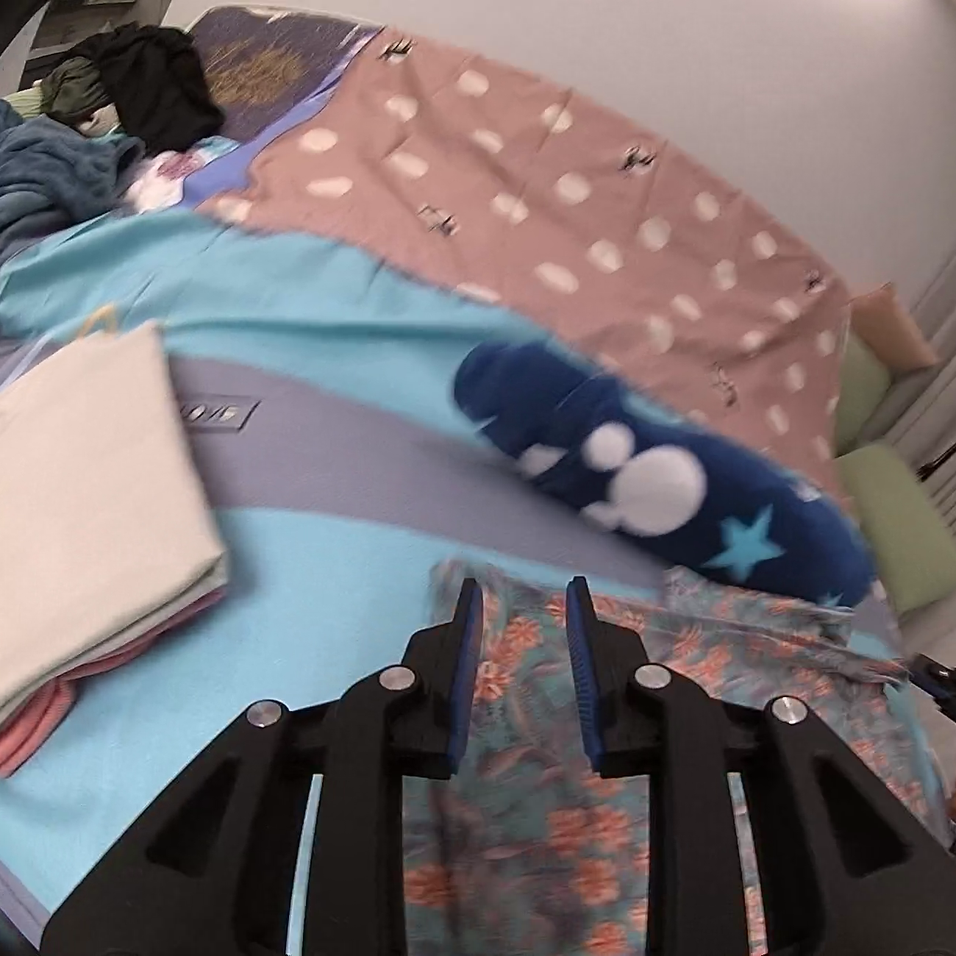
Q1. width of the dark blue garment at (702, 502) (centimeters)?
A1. 9.3 centimetres

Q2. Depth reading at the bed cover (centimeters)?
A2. 25.1 centimetres

